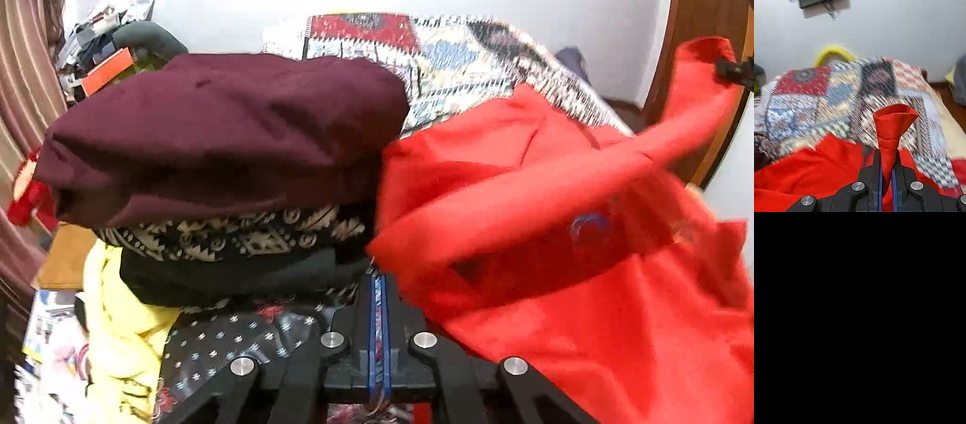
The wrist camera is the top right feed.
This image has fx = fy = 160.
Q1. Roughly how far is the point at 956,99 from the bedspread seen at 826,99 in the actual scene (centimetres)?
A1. 107.4 cm

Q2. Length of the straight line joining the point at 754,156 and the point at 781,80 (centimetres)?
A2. 42.2 cm

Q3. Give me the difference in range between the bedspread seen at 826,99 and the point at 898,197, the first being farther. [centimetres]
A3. 56.9 cm

